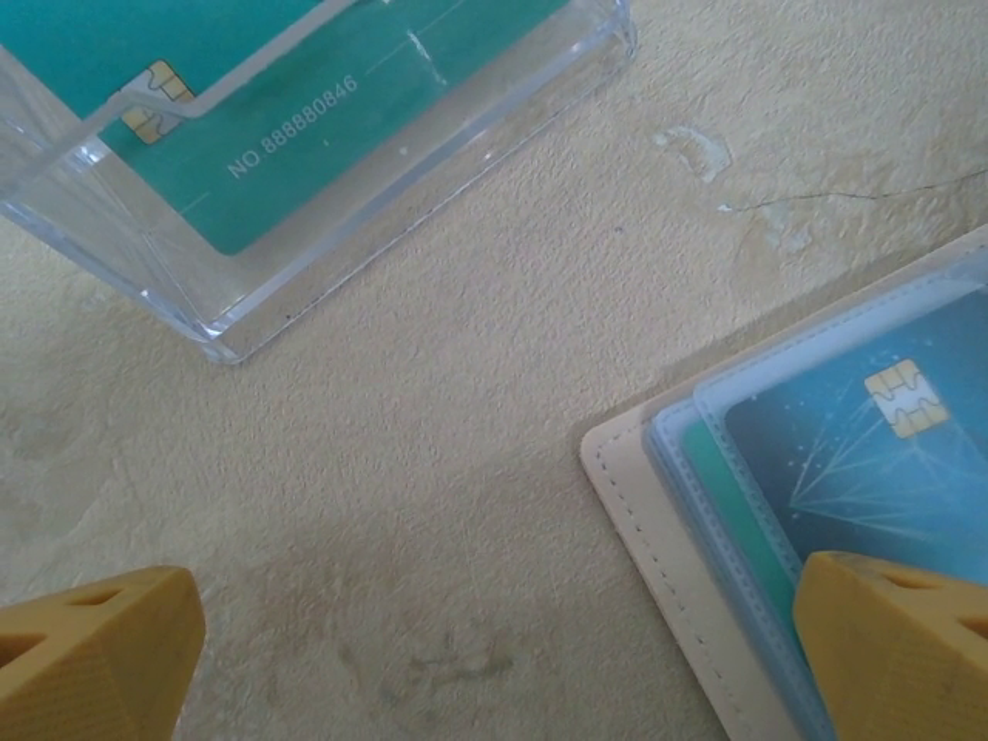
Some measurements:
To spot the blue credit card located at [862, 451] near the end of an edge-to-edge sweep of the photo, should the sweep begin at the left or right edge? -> Left.
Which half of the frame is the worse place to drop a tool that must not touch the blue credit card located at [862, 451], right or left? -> Right.
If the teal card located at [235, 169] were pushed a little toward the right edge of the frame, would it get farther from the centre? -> No.
